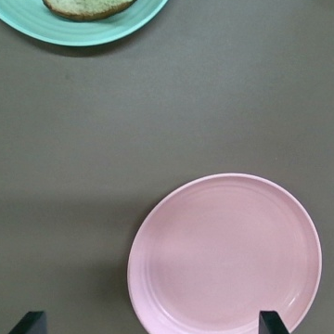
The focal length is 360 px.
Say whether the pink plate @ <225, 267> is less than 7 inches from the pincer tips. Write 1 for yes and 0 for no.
0

